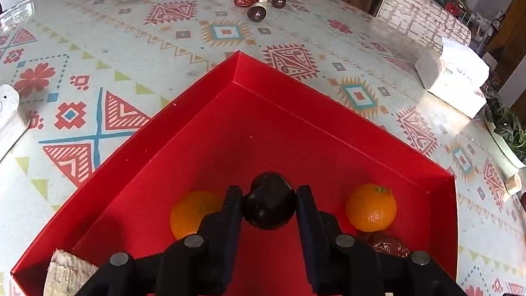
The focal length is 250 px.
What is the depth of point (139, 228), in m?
0.12
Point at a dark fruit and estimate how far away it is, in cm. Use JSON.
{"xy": [269, 205], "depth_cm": 10.9}
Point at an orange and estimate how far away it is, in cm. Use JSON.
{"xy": [371, 208], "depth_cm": 14.6}
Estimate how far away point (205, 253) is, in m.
0.07
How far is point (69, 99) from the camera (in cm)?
16.6
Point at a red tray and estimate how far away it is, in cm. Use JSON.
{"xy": [246, 120], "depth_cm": 20.5}
